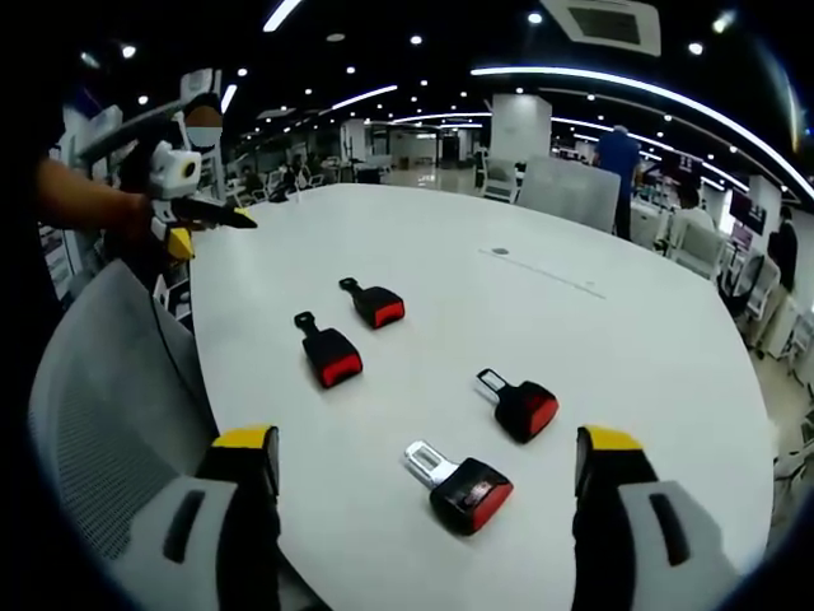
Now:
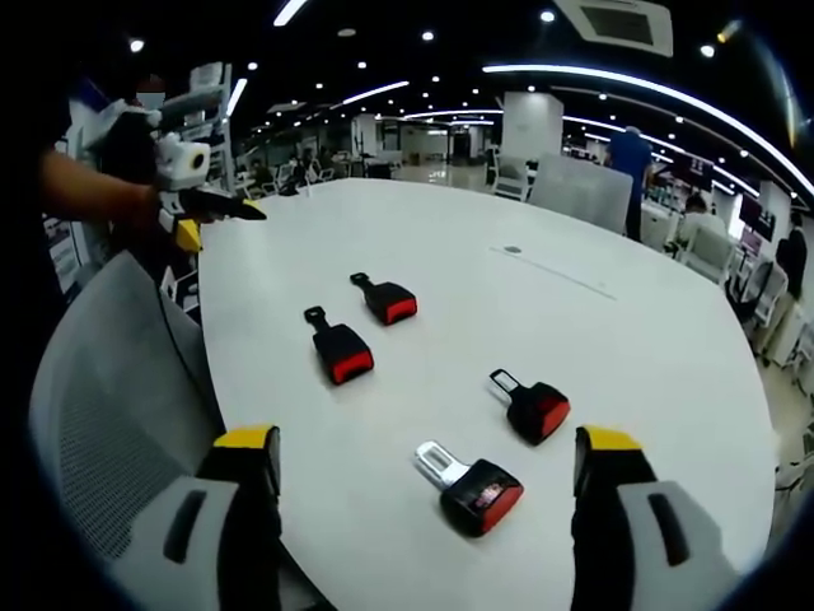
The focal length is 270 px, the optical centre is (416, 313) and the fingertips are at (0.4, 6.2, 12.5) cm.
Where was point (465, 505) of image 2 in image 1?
[454, 503]
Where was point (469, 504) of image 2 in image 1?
[459, 502]
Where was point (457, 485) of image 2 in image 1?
[446, 484]
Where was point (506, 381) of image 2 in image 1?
[494, 380]
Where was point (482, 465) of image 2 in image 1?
[471, 463]
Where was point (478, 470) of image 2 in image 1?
[467, 468]
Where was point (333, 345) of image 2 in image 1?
[323, 349]
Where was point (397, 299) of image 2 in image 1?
[385, 303]
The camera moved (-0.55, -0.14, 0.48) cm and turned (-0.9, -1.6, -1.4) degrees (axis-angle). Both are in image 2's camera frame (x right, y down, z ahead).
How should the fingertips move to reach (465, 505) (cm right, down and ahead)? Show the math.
Same point in image 1: (454, 503)
Lens distortion: too large to triangulate
Depth ≈ 14.2 cm
Right of the camera ≈ 3.2 cm
Down from the camera ≈ 12.5 cm
From the fingertips = (right, down, depth) - fingertips = (3.2, 12.5, 14.2) - (0.4, 6.2, 12.5) = (2.8, 6.3, 1.7) cm
Between the fingers? no
